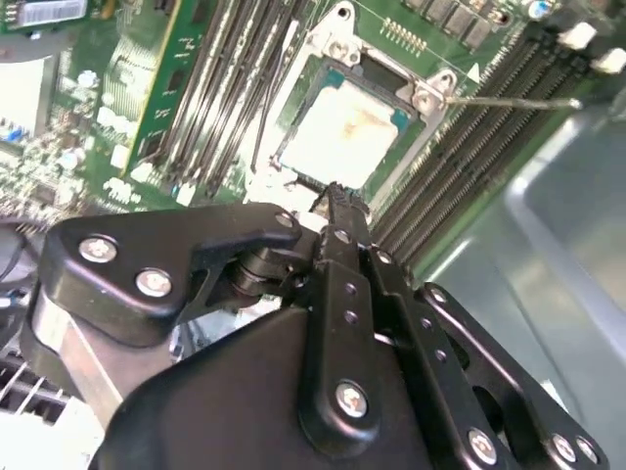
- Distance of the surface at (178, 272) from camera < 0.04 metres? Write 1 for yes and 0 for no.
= 0
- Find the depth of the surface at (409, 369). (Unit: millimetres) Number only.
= 83
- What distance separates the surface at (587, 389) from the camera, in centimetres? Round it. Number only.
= 13
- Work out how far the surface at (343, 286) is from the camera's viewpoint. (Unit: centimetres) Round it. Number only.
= 9
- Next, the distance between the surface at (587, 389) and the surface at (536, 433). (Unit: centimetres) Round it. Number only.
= 7
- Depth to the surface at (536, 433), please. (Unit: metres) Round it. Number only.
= 0.08
